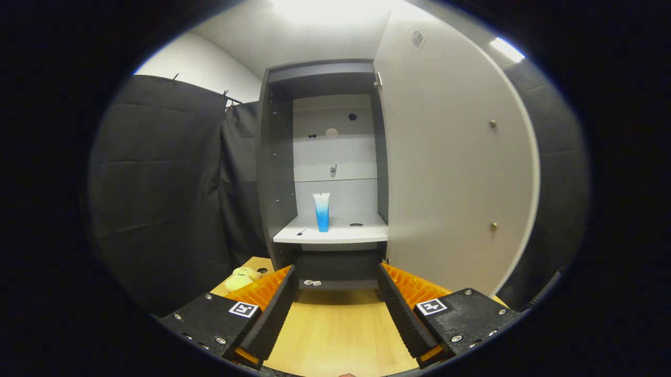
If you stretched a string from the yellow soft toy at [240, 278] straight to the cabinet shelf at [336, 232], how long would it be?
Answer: 427 mm
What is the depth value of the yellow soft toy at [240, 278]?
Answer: 490 mm
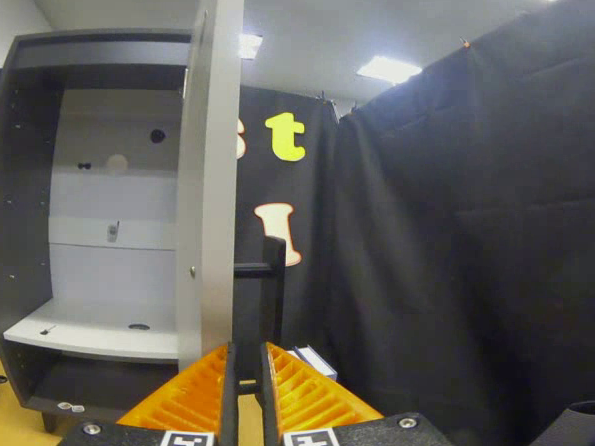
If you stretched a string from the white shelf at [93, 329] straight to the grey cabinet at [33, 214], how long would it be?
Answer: 311 mm
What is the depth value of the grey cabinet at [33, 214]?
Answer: 531 mm
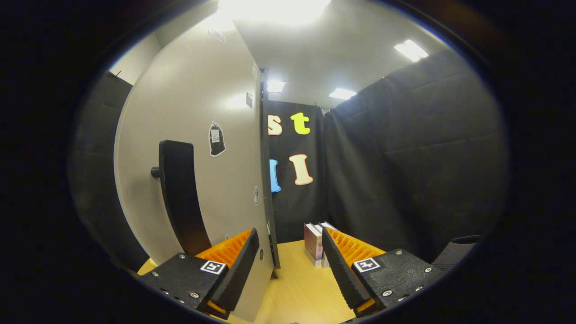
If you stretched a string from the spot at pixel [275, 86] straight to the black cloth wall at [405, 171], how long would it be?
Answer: 3165 mm
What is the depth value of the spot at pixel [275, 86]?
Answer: 2794 mm
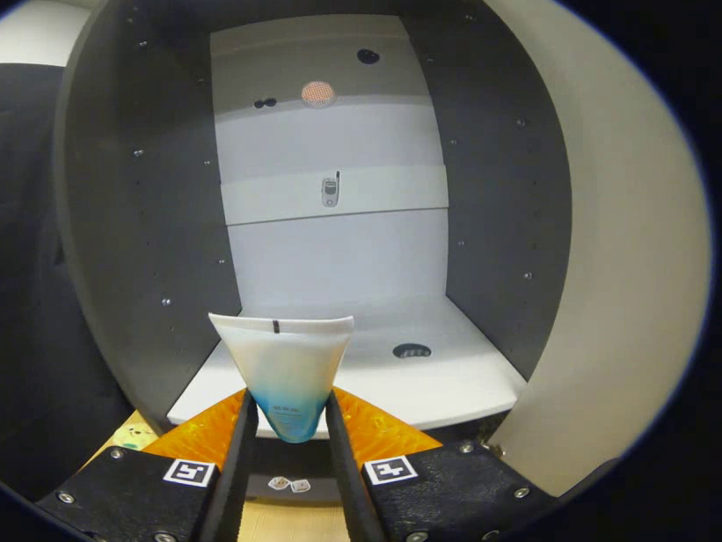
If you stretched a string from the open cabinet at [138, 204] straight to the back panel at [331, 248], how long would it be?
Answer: 285 mm
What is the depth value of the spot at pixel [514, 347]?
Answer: 270 mm
